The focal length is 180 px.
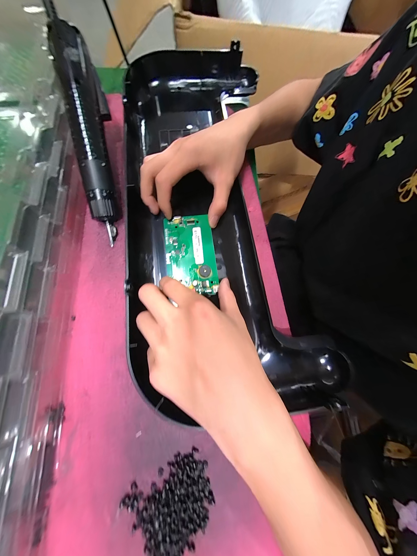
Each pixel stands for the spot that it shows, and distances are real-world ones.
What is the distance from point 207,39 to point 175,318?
0.505 m

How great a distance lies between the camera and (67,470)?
0.540 feet

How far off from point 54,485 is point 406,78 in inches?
19.49

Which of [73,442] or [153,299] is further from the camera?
[73,442]

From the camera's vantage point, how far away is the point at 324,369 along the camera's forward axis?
18.2 cm

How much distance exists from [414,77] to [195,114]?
0.870ft

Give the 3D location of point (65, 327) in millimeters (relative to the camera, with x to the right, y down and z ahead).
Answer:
(-158, 54, 195)

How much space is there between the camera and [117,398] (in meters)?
0.181

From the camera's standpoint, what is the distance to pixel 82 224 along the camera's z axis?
0.757ft

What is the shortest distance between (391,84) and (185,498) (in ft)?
1.436

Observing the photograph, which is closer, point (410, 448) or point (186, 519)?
point (186, 519)

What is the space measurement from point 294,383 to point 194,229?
20.6cm

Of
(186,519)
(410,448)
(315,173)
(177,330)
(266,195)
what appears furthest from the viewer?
(266,195)

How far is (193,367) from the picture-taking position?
0.408 ft

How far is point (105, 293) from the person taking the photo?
208 millimetres

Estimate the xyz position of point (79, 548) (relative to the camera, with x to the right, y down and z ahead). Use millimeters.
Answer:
(-110, 229, 149)

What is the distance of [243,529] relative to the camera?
157 mm

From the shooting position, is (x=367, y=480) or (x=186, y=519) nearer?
(x=186, y=519)

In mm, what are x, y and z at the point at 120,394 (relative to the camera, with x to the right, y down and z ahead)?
(-91, 121, 182)

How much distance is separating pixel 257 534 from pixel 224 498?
38 millimetres

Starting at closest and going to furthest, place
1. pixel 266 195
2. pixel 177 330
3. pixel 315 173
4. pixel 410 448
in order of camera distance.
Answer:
1. pixel 177 330
2. pixel 410 448
3. pixel 315 173
4. pixel 266 195

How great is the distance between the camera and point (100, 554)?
14.7 centimetres

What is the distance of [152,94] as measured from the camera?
29.0 centimetres
